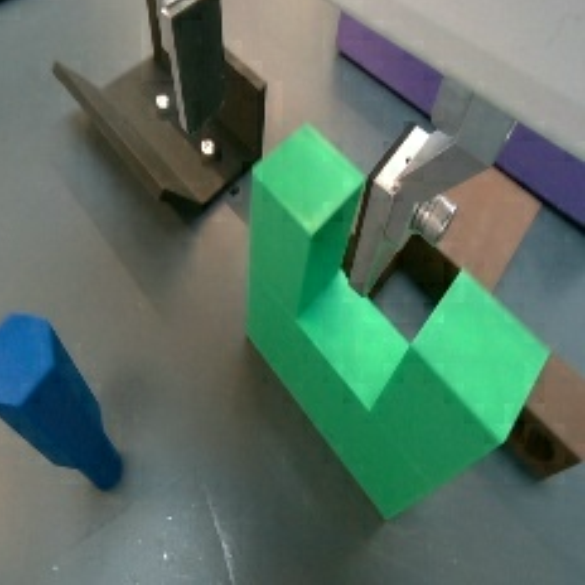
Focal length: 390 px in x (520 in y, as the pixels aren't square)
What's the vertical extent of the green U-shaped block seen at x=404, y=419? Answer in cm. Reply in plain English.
Its top is 10.0 cm up.

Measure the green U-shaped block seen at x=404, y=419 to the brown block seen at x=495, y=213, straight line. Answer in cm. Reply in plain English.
Around 14.6 cm, point to point.

